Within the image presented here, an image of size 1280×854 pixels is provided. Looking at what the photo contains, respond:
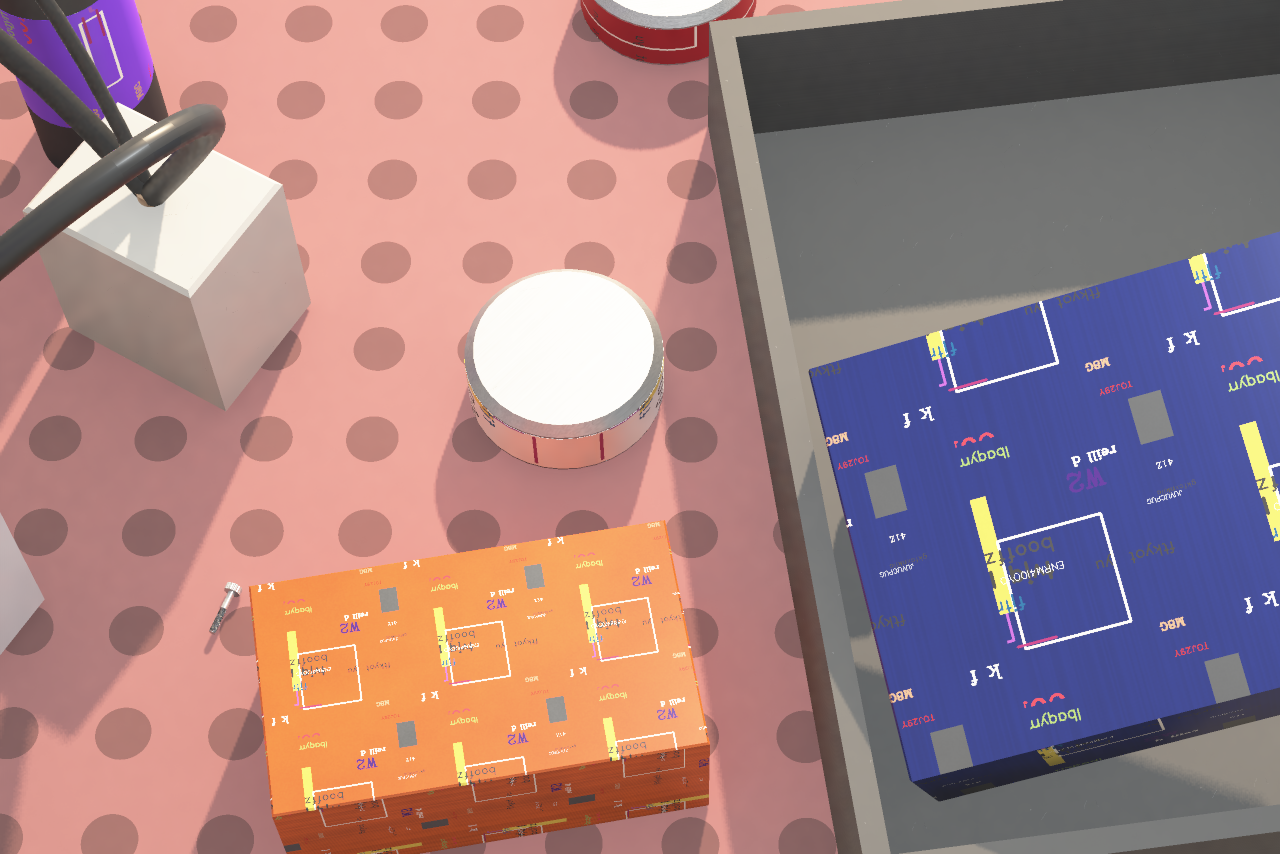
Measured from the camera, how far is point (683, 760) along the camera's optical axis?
36.67 inches

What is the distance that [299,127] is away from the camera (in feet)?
3.77

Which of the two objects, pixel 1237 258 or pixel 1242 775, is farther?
pixel 1242 775

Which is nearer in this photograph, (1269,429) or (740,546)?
(1269,429)

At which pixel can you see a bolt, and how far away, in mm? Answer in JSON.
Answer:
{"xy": [231, 593], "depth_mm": 1022}

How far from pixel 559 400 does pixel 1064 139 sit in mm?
280

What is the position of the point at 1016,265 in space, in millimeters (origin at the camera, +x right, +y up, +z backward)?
(169, 72, -1100)

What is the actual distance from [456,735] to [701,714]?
0.304 feet

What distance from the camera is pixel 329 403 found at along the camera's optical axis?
42.25 inches

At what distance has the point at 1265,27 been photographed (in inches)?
44.08

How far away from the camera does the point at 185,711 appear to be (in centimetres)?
100.1

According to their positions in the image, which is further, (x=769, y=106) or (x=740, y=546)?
(x=769, y=106)

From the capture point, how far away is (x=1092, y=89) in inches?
45.01

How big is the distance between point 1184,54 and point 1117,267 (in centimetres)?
11.1

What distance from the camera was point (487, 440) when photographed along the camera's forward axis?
3.486ft

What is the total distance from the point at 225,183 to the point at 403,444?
136 millimetres

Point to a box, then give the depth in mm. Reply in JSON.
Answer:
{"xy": [479, 695], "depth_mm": 933}

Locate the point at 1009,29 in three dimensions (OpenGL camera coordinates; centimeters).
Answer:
(16.5, 17.7, -109.7)

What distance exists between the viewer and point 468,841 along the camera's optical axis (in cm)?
96.5
